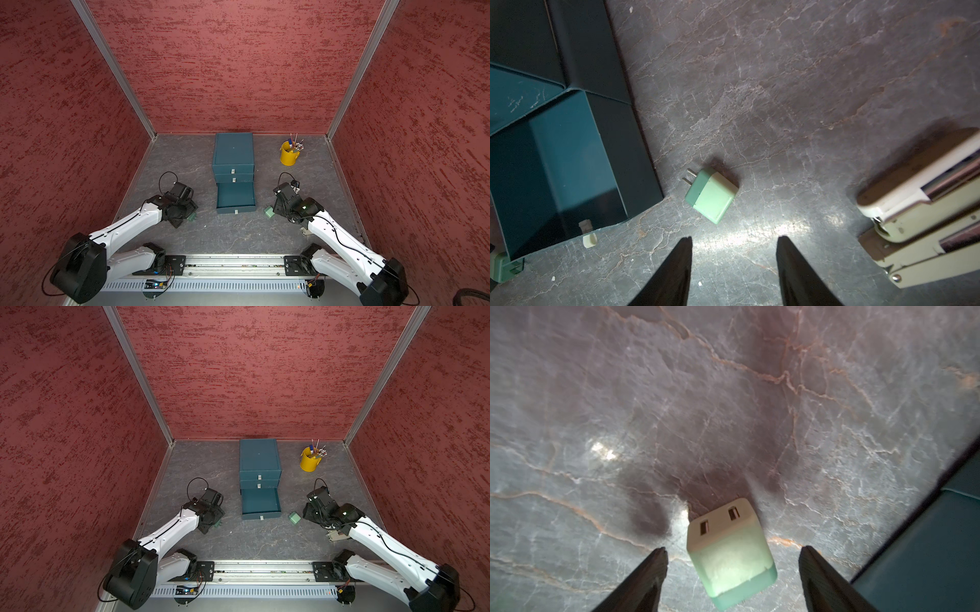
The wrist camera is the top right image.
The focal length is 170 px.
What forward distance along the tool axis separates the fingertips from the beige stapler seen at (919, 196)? 4.8 centimeters in the pointing direction.
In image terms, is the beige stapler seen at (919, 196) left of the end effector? no
